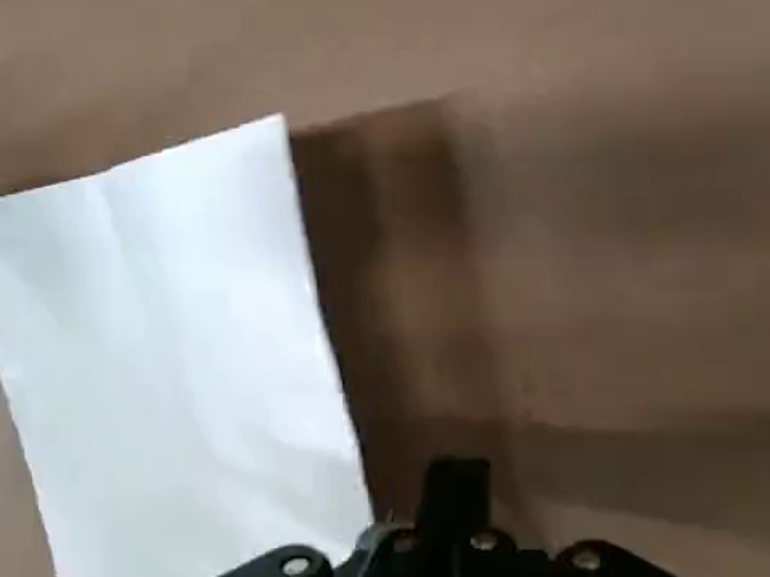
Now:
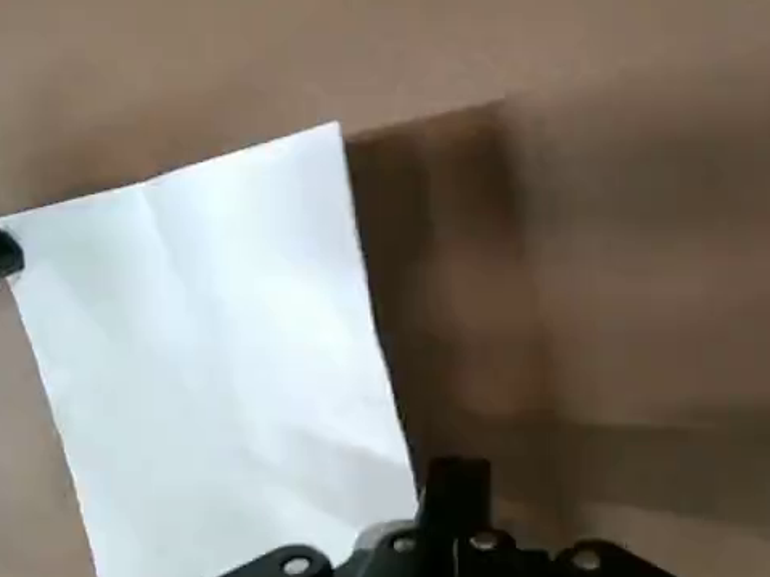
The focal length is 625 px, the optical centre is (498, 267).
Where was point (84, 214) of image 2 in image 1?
[36, 205]
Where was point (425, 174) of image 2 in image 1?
[372, 171]
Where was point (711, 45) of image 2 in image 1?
[653, 44]
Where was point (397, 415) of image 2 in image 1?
[350, 417]
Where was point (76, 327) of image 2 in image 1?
[31, 320]
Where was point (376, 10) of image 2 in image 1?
[323, 1]
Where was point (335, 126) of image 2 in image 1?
[278, 119]
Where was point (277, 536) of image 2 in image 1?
[231, 535]
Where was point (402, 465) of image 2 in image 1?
[352, 467]
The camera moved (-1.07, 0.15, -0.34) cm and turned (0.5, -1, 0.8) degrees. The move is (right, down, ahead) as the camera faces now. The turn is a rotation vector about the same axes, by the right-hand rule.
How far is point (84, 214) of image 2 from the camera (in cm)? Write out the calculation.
In image 1: (36, 205)
Lens distortion: small
Without the rotation = (36, 205) rotated by (-0.5, 1, -0.8) degrees = (52, 218)
Shift in x = 52 - 84 = -32 px
Pixels from centre = 52 - 498 = -446 px
Depth = (focal length * move right - pixels from centre * move ahead) / shift = (625 * (-1.07) - (-446) * (-0.34)) / (-32) = (-668.75 - 151.64) / (-32) = -820.39 / (-32) = 25.6 cm
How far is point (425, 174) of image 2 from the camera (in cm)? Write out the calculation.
In image 1: (372, 171)
Lens distortion: small
Without the rotation = (372, 171) rotated by (-0.5, 1, -0.8) degrees = (382, 179)
Shift in x = 382 - 425 = -43 px
Pixels from centre = 382 - 498 = -116 px
Depth = (focal length * move right - pixels from centre * move ahead) / shift = (625 * (-1.07) - (-116) * (-0.34)) / (-43) = (-668.75 - 39.44) / (-43) = -708.19 / (-43) = 16.5 cm
